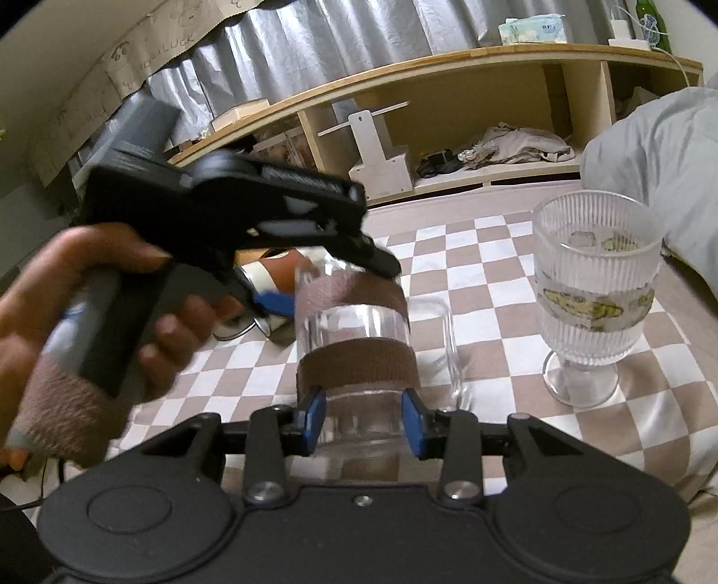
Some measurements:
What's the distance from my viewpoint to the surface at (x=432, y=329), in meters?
0.292 m
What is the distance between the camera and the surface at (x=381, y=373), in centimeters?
13.4 cm
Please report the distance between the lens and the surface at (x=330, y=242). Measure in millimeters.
152 mm
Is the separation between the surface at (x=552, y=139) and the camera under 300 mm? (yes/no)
No
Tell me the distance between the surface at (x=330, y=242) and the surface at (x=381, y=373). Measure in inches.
2.5 in
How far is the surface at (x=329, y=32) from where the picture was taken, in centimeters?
73.9 cm
